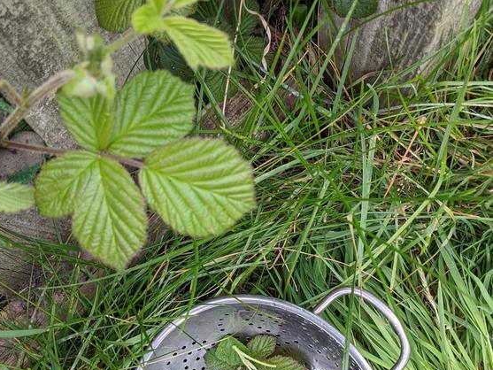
More than 9 centimetres wide: is that true of the young bramble leaf at (197, 186)? (Y/N)
=> N.
Need depth of the colander handle at (388, 317) from the camera. Report lengths in centimeters. Tell me briefly.
=> About 75.6 centimetres.
What is the depth value of the young bramble leaf at (197, 186), in centimeters? Tell me briefly.
=> 55.2 centimetres or so.
